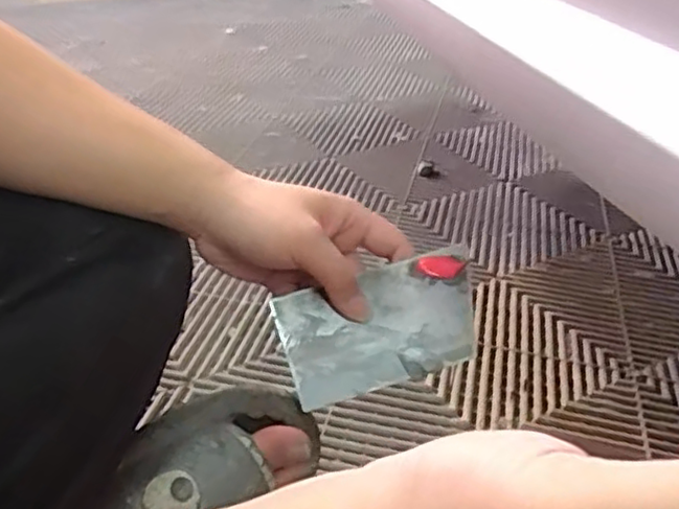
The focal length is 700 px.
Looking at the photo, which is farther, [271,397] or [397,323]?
[271,397]

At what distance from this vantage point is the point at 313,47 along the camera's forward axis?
1724mm

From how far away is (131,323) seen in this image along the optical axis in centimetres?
44.8

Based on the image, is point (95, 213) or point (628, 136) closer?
point (628, 136)

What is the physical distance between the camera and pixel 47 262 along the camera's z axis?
430 millimetres

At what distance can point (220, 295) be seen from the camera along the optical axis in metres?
0.813

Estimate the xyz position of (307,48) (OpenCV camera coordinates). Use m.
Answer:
(-0.080, -0.507, 1.718)

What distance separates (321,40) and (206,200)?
1435 mm

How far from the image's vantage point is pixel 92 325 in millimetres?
436

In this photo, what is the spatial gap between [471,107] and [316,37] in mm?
557

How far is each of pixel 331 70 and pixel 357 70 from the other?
0.199 feet

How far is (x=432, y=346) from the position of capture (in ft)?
1.451

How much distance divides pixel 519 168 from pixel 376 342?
32.63 inches

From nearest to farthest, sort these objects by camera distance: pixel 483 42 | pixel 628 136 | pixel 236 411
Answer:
1. pixel 628 136
2. pixel 483 42
3. pixel 236 411

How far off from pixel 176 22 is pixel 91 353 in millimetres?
1585

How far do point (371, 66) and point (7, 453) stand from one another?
53.93 inches

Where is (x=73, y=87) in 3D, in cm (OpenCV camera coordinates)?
(-16.2, -10.2, 42.1)

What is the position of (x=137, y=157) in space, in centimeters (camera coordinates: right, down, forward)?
(-12.3, -5.9, 42.4)

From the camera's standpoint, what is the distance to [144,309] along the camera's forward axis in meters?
0.454

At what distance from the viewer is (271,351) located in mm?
748

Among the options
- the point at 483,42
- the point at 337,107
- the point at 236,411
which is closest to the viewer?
the point at 483,42

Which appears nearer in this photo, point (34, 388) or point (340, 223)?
point (34, 388)

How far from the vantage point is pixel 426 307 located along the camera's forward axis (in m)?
0.456
